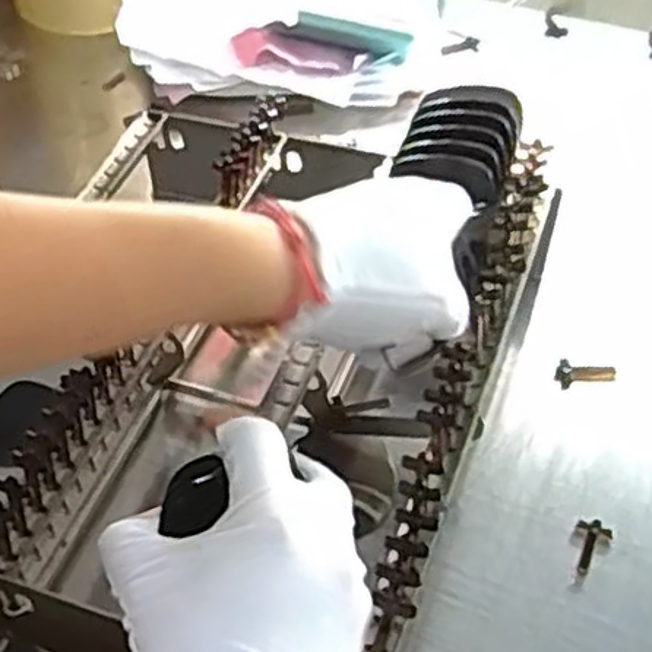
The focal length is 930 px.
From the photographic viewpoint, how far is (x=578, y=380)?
50.0 centimetres

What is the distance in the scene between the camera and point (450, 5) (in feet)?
2.569

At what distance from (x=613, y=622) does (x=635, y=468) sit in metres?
0.087

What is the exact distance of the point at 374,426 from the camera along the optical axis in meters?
0.453

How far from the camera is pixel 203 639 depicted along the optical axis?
0.280 m

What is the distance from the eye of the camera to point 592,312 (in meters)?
0.534

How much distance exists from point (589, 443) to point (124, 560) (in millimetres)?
257

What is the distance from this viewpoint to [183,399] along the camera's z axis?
49.3cm

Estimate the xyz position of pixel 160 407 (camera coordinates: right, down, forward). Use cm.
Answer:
(-8.7, 4.3, 48.3)

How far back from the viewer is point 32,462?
362 mm

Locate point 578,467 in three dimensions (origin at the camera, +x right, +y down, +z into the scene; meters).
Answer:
(0.122, 0.070, 0.459)

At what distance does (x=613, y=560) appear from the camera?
1.387 ft

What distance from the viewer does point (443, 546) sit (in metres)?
0.425

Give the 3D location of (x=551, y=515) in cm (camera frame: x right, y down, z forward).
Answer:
(10.5, 9.0, 43.9)
